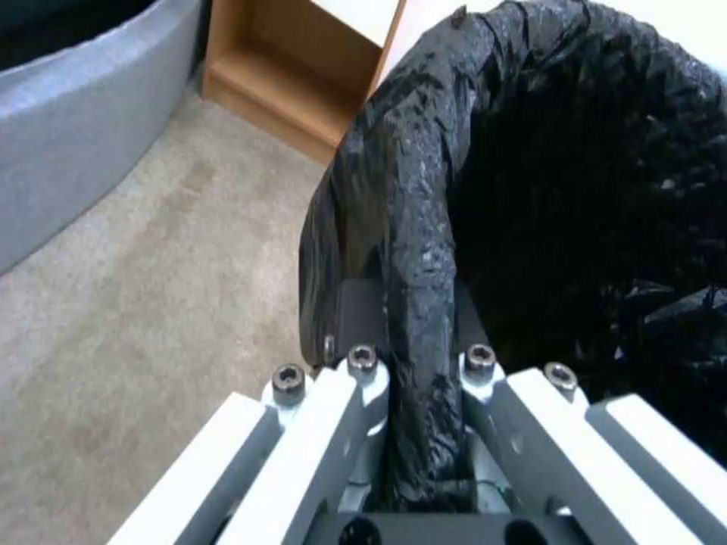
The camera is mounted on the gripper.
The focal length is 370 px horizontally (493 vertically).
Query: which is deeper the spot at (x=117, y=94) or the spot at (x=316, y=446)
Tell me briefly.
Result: The spot at (x=117, y=94), it's more distant.
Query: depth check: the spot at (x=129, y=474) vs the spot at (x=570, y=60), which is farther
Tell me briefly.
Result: The farther one is the spot at (x=129, y=474).
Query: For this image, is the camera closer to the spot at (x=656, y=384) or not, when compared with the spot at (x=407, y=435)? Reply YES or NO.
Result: NO
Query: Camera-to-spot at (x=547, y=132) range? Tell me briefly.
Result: The depth is 17.5 centimetres.
